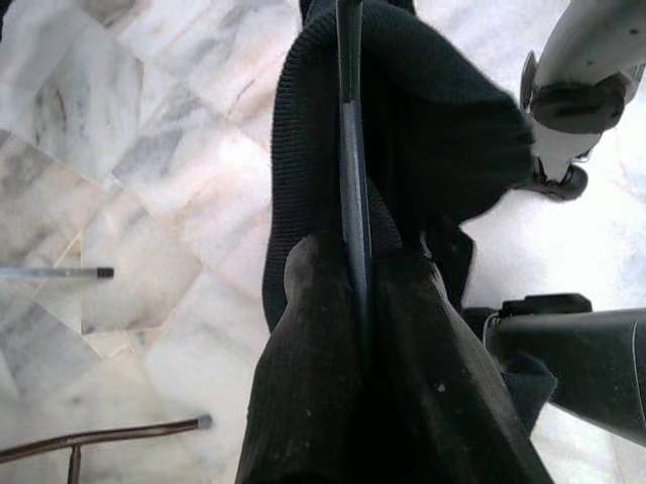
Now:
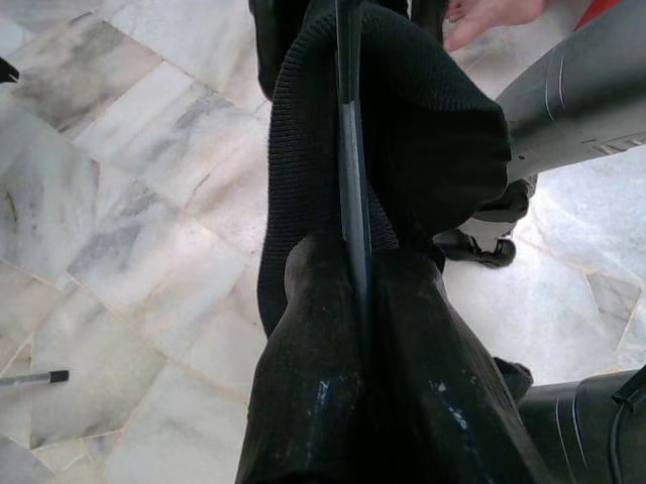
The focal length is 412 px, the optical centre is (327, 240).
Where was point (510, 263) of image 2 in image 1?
[578, 196]
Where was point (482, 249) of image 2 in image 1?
[548, 177]
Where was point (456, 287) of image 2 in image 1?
[511, 219]
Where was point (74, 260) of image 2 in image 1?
[118, 162]
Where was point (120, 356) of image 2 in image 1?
[160, 259]
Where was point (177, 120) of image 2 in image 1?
[223, 17]
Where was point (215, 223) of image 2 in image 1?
[257, 132]
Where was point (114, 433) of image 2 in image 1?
[154, 329]
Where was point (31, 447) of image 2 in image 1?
[82, 333]
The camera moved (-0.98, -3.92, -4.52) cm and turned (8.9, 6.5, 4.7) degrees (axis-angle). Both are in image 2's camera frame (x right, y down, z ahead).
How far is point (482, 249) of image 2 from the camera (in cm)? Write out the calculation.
In image 1: (548, 177)
Lens distortion: small
With the camera's turn undone = (548, 177) rotated by (-8.9, -6.5, -4.7) degrees = (486, 228)
Parallax in y = 228 − 249 = -21 px
Pixels from centre = 228 − 240 = -12 px
Depth = (focal length × move down − pixels from centre × move ahead) ÷ parallax = (412 × (-3.92) − (-12) × (-4.52)) ÷ (-21) = (-1615.04 − 54.24) ÷ (-21) = -1669.28 ÷ (-21) = 79.5 cm
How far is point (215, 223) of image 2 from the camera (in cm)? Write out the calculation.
In image 1: (257, 132)
Lens distortion: small
With the camera's turn undone = (257, 132) rotated by (-8.9, -6.5, -4.7) degrees = (204, 204)
Parallax in y = 204 − 223 = -19 px
Pixels from centre = 204 − 240 = -36 px
Depth = (focal length × move down − pixels from centre × move ahead) ÷ parallax = (412 × (-3.92) − (-36) × (-4.52)) ÷ (-19) = (-1615.04 − 162.72) ÷ (-19) = -1777.76 ÷ (-19) = 93.6 cm
